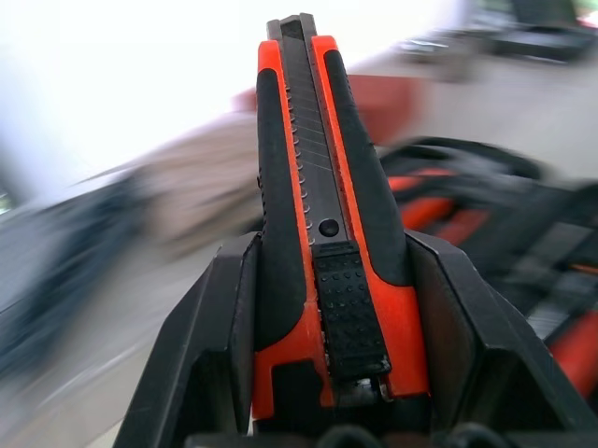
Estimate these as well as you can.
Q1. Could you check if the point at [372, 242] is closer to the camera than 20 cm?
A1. Yes

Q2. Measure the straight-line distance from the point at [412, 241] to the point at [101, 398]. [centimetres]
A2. Close to 21.8 cm.

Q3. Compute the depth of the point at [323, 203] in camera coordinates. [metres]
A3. Depth: 0.097 m.

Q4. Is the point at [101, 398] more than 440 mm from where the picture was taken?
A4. No

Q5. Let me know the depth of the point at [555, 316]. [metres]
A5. Roughly 0.191 m from the viewpoint.

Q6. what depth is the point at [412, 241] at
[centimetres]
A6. Depth: 8.9 cm.

